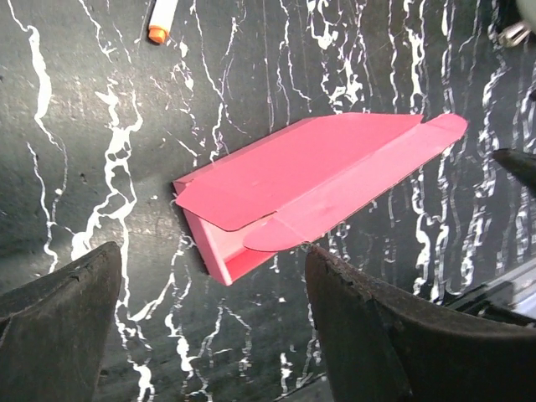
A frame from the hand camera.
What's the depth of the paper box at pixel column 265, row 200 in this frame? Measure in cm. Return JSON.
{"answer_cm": 18.1}

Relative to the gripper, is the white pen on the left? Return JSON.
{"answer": true}

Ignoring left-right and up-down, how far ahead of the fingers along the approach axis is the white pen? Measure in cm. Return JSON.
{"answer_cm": 14.6}

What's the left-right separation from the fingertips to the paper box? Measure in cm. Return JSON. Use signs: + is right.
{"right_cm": 2.6}

